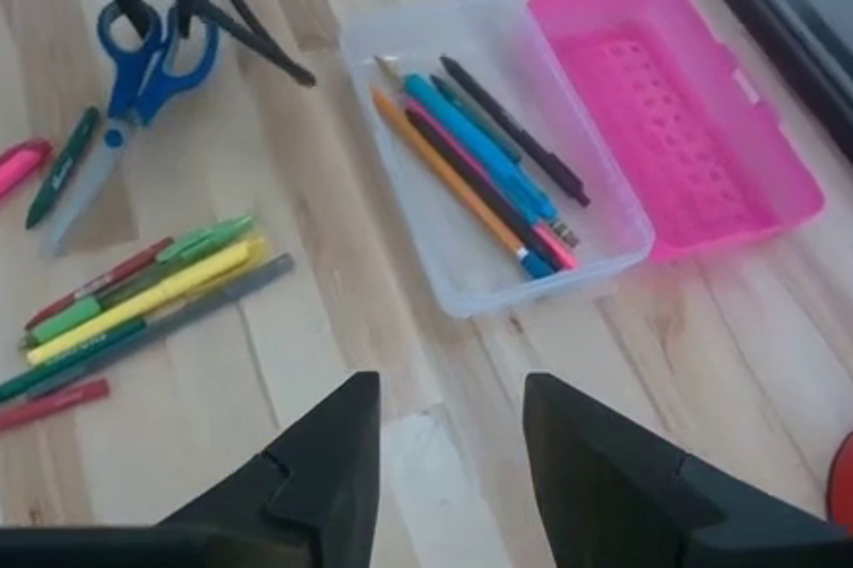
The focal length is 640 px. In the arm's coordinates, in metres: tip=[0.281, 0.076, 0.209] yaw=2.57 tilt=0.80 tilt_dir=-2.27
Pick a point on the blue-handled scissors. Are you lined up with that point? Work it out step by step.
Blue-handled scissors: pixel (148, 85)
Going straight down, the gripper lands at: (353, 516)
Error right in the image ≈ -0.136 m
Error up in the image ≈ 0.248 m
Image right, in the arm's axes = (cos(yaw), sin(yaw)) = (cos(2.57), sin(2.57)) = (-0.841, 0.541)
Image up, in the arm's axes = (-sin(yaw), cos(yaw)) = (-0.541, -0.841)
Move = error right × image right + error up × image up = -0.136 × (-0.841, 0.541) + 0.248 × (-0.541, -0.841) = (-0.020, -0.282) m
Goal = tip + move = (0.281, 0.076) + (-0.020, -0.282) = (0.261, -0.206) m
Distance to move = √((-0.020)² + (-0.282)²) = 0.283 m
Lined up (within 0.02 m)? 0.283 ≥ 0.02, so no
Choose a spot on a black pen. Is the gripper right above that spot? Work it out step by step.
Black pen: pixel (551, 164)
Going straight down, the gripper lands at: (353, 516)
Error right in the image ≈ 0.118 m
Error up in the image ≈ 0.212 m
Image right, in the arm's axes = (cos(yaw), sin(yaw)) = (cos(2.57), sin(2.57)) = (-0.841, 0.541)
Image up, in the arm's axes = (-sin(yaw), cos(yaw)) = (-0.541, -0.841)
Move = error right × image right + error up × image up = 0.118 × (-0.841, 0.541) + 0.212 × (-0.541, -0.841) = (-0.214, -0.114) m
Goal = tip + move = (0.281, 0.076) + (-0.214, -0.114) = (0.067, -0.038) m
Distance to move = √((-0.214)² + (-0.114)²) = 0.242 m
Lined up (within 0.02 m)? 0.242 ≥ 0.02, so no
